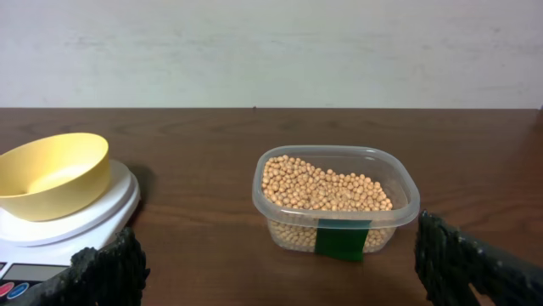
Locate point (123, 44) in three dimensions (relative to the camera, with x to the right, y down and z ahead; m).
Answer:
(-0.297, -0.217, 0.556)

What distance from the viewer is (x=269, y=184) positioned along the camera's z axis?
274 millimetres

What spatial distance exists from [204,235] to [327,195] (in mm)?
145

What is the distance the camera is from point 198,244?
301mm

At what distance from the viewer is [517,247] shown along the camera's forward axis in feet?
0.96

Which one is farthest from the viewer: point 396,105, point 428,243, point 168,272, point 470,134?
point 396,105

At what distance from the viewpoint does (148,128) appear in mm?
538

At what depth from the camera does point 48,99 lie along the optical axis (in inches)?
24.60

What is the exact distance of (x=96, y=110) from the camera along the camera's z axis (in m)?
0.62

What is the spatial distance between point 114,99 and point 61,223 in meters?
0.41

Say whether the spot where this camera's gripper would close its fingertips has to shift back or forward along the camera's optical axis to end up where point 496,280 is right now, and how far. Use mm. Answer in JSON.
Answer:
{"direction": "back", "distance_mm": 32}

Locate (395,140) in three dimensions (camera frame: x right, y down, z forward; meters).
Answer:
(0.227, -0.019, 0.490)

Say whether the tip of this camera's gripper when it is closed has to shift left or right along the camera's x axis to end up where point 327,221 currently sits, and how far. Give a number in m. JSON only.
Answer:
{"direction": "right", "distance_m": 0.050}

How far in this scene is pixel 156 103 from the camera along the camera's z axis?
0.62 m

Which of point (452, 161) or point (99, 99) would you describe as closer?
point (452, 161)

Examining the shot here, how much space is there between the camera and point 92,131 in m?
0.53

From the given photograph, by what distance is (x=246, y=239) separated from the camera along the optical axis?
12.05 inches

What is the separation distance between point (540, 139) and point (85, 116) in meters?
0.89

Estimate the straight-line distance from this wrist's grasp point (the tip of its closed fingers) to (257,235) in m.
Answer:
0.23

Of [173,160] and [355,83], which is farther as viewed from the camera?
[355,83]

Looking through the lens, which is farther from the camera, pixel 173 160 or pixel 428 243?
pixel 173 160

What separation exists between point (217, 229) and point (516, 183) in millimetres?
418

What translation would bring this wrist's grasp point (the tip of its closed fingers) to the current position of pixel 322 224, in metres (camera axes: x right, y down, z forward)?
(0.047, 0.028, 0.142)

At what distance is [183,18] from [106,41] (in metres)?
0.17

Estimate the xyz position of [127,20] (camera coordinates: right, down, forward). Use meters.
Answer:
(-0.276, -0.255, 0.533)

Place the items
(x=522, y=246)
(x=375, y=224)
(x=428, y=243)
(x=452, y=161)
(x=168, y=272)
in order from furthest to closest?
(x=452, y=161) → (x=522, y=246) → (x=168, y=272) → (x=375, y=224) → (x=428, y=243)

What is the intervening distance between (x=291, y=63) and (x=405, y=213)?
16.20 inches
